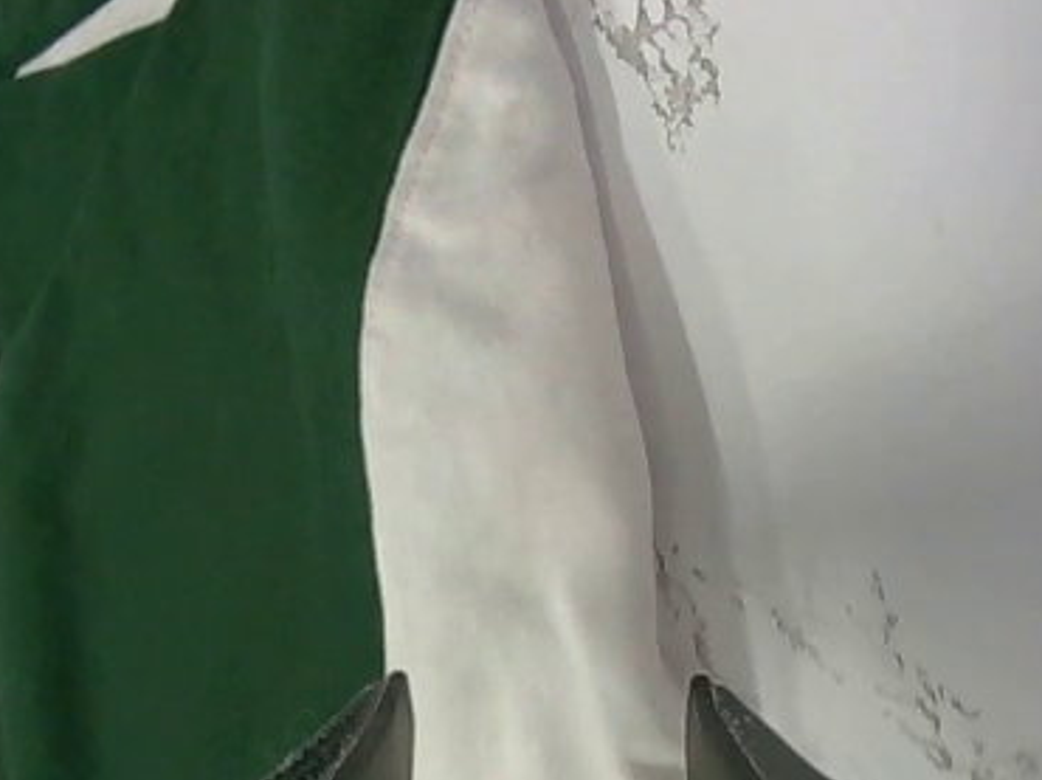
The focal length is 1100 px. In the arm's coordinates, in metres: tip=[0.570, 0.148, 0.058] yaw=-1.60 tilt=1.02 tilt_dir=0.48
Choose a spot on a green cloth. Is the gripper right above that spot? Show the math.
Green cloth: at (136, 223)
Where the gripper would land: (661, 687)
Error right in the picture: about -0.141 m
Error up in the picture: about 0.096 m
Picture right, in the arm's axes = (cos(yaw), sin(yaw)) = (cos(-1.60), sin(-1.60)) = (-0.029, -1.000)
Picture up, in the arm's axes = (-sin(yaw), cos(yaw)) = (1.000, -0.029)
Move = error right * picture right + error up * picture up = -0.141 * (-0.029, -1.000) + 0.096 * (1.000, -0.029) = (0.100, 0.138) m
Target = tip + move = (0.570, 0.148) + (0.100, 0.138) = (0.670, 0.286) m
Distance to move = sqrt(0.100^2 + 0.138^2) = 0.170 m
Lined up (within 0.02 m)? 0.170 >= 0.02, so no
